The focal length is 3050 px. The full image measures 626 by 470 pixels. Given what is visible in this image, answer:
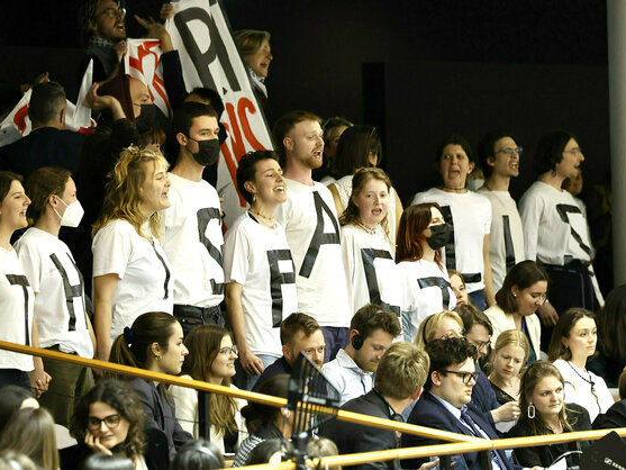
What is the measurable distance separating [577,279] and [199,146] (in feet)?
15.9

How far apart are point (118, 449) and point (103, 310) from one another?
2.55 m

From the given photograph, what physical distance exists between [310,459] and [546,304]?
27.6ft

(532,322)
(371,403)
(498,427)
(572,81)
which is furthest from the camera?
(572,81)

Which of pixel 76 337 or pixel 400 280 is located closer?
pixel 76 337

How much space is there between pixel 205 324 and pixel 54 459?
360 cm

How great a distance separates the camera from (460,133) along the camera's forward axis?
2014cm

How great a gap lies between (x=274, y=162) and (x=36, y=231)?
1634 mm

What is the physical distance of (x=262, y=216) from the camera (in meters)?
13.5

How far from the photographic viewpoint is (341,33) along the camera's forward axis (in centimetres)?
2134

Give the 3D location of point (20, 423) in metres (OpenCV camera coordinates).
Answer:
(-0.84, 0.54, 8.75)

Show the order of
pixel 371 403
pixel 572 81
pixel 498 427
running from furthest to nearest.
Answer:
1. pixel 572 81
2. pixel 498 427
3. pixel 371 403

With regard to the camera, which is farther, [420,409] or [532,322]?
[532,322]

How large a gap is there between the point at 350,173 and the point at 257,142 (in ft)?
1.92

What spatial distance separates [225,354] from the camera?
11728 mm

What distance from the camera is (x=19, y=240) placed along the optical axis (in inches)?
472

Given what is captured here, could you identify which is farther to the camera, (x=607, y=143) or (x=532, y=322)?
(x=607, y=143)

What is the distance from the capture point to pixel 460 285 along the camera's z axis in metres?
15.1

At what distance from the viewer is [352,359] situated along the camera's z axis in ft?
42.4

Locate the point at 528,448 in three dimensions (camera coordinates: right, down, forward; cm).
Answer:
(87, 86, 1225)

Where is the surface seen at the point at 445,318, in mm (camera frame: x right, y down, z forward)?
(564, 356, 12976)

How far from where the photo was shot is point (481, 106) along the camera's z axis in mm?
20450

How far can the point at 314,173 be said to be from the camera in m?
19.5
